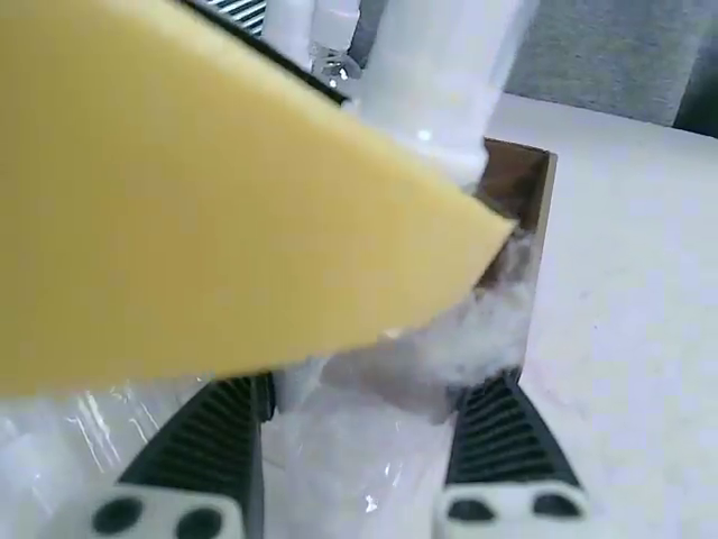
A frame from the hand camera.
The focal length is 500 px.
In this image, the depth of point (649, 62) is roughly 42.9 centimetres.
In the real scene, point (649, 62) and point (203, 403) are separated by 47.0 centimetres, point to point.
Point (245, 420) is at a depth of 10.0 centimetres.
